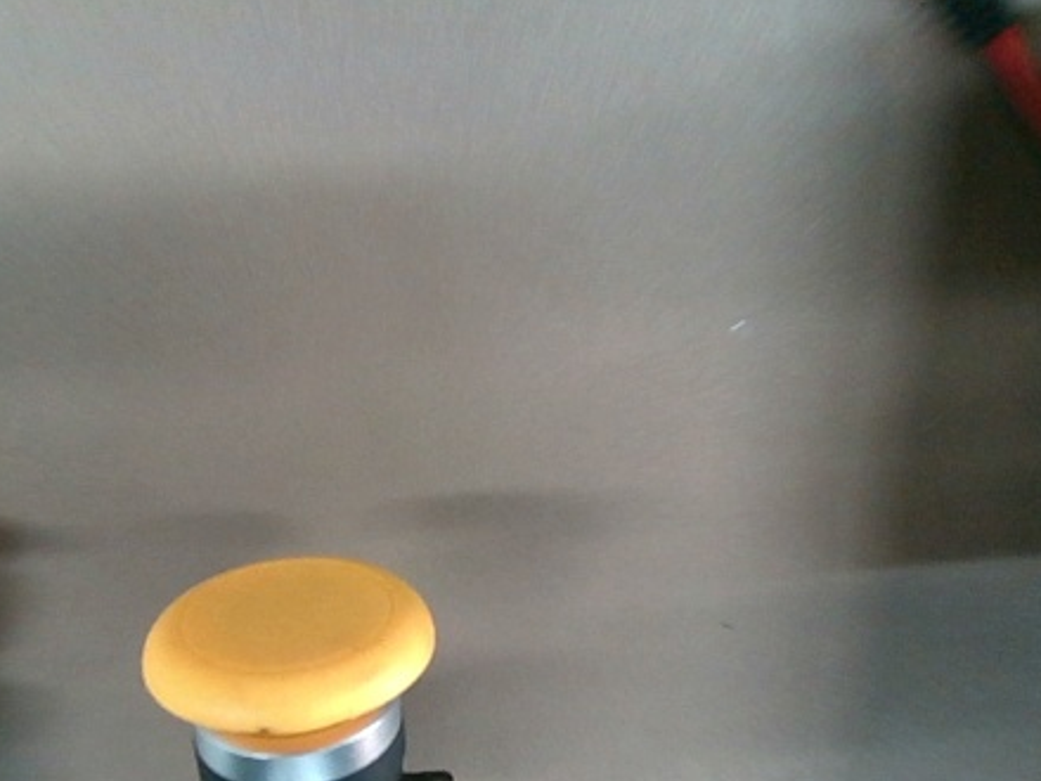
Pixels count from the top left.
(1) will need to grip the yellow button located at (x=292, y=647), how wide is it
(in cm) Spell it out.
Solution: four centimetres
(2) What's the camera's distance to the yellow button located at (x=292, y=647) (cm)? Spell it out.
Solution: twelve centimetres
